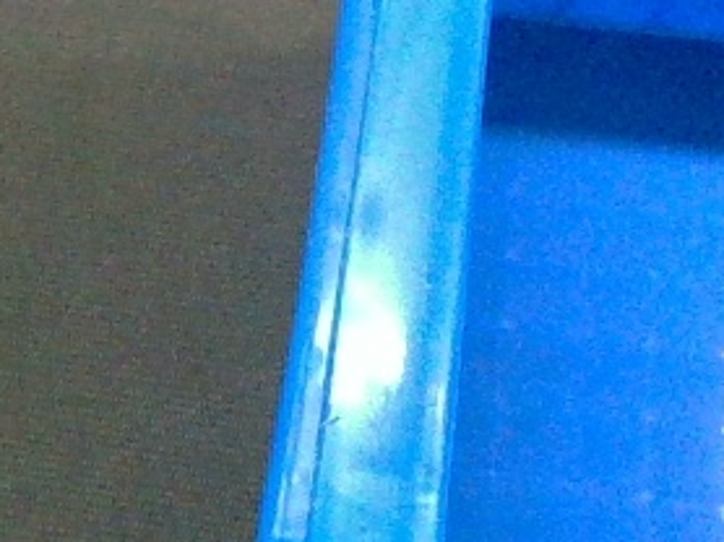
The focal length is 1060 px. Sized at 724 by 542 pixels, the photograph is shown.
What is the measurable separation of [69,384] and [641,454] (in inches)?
6.30

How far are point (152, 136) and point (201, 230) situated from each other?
39 mm

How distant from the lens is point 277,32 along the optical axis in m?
0.361

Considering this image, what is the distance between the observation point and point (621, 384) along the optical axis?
300 mm

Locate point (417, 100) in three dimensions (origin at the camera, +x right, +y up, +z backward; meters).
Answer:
(0.007, 0.021, -0.135)

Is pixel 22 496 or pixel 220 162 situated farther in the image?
pixel 220 162

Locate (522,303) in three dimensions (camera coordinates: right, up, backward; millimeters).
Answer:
(45, -10, -307)

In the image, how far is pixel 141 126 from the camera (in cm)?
33.9

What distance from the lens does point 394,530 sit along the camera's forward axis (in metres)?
0.111

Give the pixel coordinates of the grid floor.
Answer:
[699, 512]

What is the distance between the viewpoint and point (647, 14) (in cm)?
33.6

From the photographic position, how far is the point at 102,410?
11.51 inches

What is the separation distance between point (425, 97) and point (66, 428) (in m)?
0.191

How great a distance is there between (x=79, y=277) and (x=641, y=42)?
0.625ft

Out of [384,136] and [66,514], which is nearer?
[384,136]

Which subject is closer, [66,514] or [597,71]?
[66,514]

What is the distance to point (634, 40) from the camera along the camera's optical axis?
0.346 metres

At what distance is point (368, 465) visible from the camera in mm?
115
